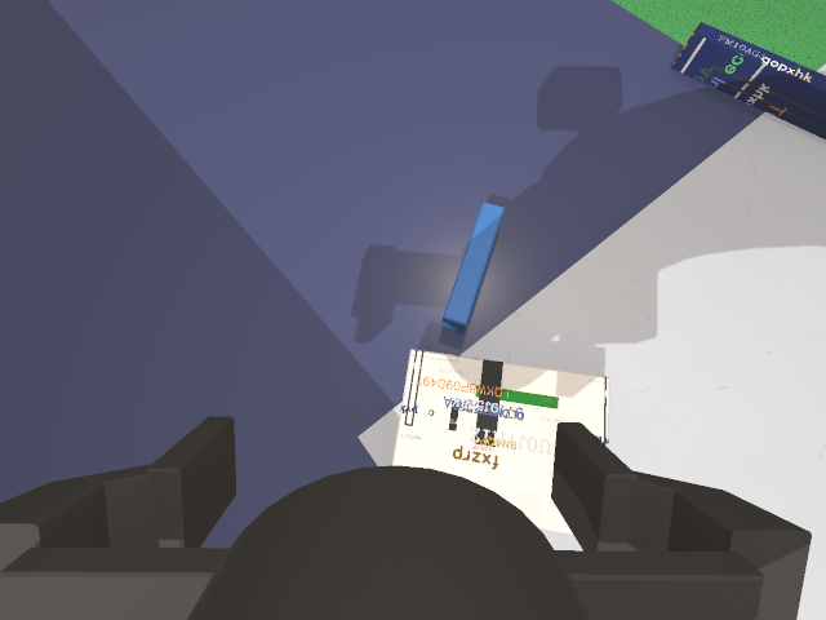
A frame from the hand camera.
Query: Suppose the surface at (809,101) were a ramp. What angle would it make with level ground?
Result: approx. 90 degrees
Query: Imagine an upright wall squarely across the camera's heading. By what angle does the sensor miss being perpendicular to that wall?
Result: approx. 18 degrees
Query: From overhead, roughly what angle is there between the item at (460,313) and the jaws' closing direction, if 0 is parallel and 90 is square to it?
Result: approx. 71 degrees
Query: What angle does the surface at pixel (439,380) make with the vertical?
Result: approx. 90 degrees
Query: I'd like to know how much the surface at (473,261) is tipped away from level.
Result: approx. 0 degrees
